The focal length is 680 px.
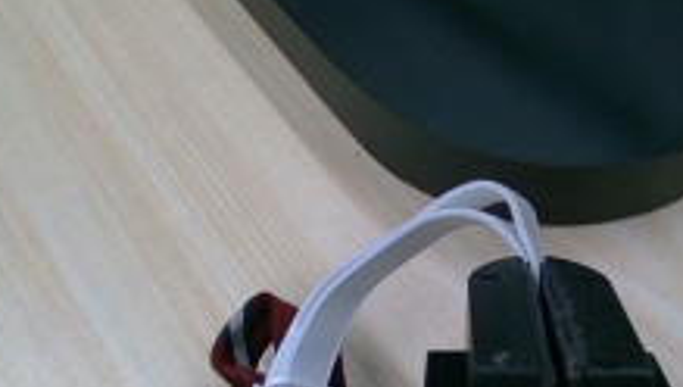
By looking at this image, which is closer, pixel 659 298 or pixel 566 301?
pixel 566 301

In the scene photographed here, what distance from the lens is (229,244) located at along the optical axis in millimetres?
196

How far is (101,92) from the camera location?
23.3cm

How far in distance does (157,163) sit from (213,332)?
5.9cm

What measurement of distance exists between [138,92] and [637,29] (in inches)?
6.43

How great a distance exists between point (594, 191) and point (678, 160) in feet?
0.074

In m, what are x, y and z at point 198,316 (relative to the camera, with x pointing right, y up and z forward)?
(-0.037, -0.033, 0.185)

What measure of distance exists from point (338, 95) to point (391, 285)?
0.058 meters

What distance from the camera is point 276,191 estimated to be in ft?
0.670

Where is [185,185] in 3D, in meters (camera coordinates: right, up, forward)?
(-0.044, 0.002, 0.209)

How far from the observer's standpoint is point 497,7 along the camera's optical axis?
231 mm

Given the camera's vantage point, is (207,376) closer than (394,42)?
Yes

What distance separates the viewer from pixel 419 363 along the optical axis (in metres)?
0.169

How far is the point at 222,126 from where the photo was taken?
0.722ft

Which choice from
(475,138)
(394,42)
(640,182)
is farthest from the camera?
(394,42)

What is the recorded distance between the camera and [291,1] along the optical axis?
0.800 ft

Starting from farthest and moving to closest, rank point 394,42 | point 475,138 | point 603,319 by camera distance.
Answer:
point 394,42, point 475,138, point 603,319

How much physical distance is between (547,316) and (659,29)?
171 millimetres

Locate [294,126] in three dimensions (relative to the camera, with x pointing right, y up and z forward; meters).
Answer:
(-0.013, 0.020, 0.217)

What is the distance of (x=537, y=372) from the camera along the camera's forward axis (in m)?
0.071

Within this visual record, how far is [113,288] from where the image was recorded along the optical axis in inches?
7.59

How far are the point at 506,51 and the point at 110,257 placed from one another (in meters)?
0.134

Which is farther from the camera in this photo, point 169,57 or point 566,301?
point 169,57
